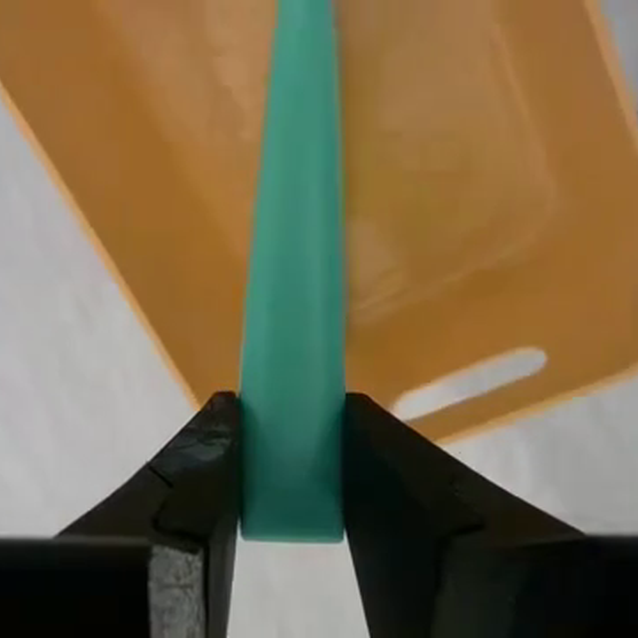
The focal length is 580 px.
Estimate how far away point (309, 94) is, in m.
0.110
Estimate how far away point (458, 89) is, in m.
0.194
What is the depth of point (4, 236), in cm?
24.8
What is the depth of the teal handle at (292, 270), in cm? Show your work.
Actual size ≈ 1.7 cm
Edge pixels: (248, 270), (344, 271)
Size in pixels = √((344 - 248)² + (271 - 270)²) = 96 px
Depth = focal length × actual size / size in pixels = 580 × 1.7 / 96 = 10.3 cm
